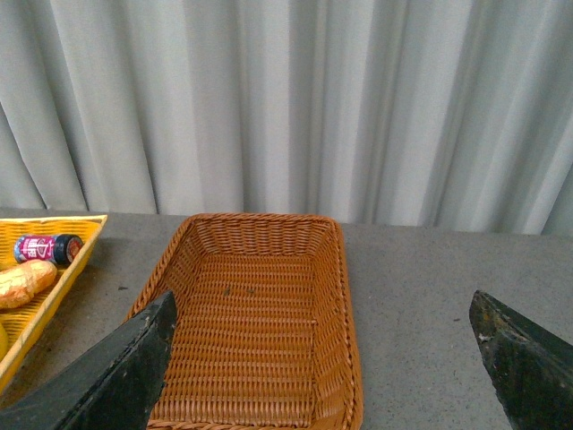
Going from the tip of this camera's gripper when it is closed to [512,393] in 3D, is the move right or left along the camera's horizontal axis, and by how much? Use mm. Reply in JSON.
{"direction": "right", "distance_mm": 45}

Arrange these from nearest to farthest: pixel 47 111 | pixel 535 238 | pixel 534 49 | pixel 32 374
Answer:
pixel 32 374 → pixel 534 49 → pixel 47 111 → pixel 535 238

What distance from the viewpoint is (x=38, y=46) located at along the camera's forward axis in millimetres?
570

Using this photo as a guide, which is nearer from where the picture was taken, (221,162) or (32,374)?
(32,374)

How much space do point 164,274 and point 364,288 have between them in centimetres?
28.3

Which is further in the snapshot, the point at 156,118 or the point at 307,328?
the point at 156,118

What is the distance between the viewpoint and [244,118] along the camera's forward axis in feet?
2.04

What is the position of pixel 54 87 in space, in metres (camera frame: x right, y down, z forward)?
(-0.399, -0.226, 0.606)

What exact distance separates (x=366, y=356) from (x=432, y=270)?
8.49 inches

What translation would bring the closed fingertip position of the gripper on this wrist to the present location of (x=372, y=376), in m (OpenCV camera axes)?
(0.087, 0.154, 0.298)

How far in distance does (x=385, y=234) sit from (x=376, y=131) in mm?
189

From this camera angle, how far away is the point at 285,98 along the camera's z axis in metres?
0.58

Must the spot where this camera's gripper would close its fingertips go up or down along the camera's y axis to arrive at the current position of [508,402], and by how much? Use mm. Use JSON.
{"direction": "down", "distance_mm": 21}

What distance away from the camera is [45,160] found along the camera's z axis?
0.65m

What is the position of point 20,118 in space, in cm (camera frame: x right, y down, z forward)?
(-45.2, -17.0, 59.8)

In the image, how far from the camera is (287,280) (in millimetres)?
519

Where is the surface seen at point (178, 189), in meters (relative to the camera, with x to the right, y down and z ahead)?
(-0.208, -0.057, 0.684)

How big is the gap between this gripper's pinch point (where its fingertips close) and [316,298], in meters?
0.39

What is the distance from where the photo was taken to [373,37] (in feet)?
1.75

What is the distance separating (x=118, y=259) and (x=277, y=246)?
0.27 meters

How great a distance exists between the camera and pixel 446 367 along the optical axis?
411 mm

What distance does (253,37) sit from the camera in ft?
1.79

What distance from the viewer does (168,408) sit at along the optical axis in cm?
34.9

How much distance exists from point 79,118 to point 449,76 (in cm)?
62.1

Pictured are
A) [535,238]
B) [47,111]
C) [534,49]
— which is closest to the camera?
[534,49]
